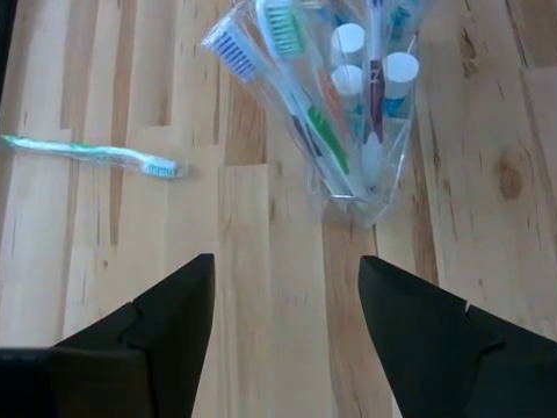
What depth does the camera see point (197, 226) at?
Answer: Approx. 32.5 cm.
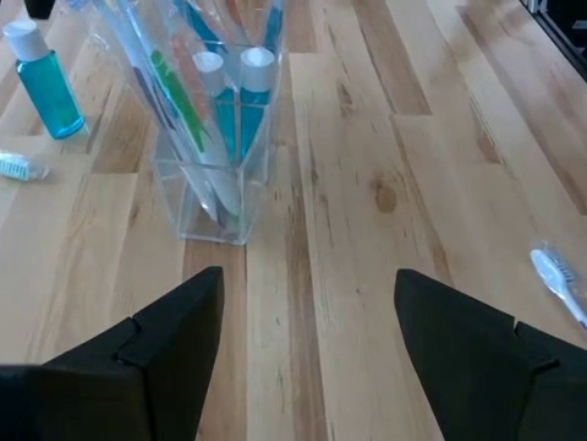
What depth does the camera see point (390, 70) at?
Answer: Approx. 42.7 cm.
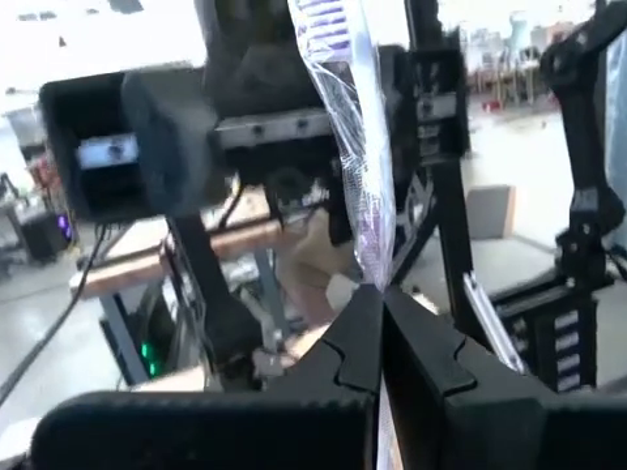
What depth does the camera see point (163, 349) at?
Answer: Approx. 215.2 cm.
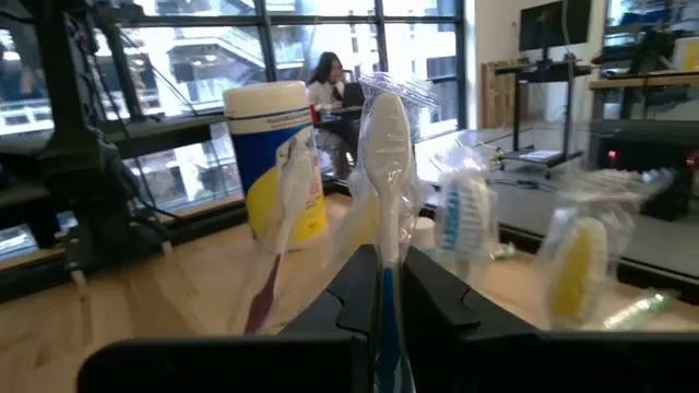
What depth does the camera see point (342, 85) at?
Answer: Approx. 296.4 cm.
